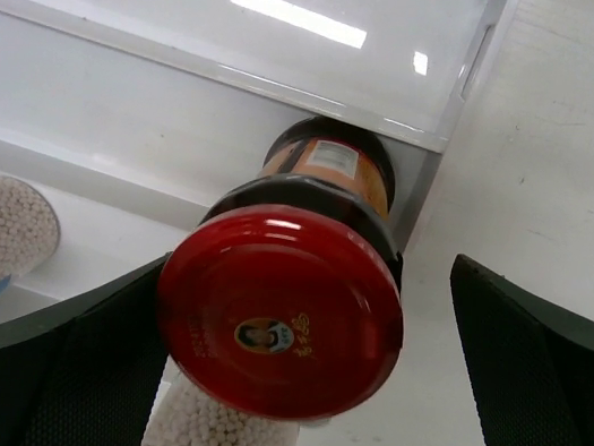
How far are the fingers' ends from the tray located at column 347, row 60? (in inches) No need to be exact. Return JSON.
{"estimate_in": 4}
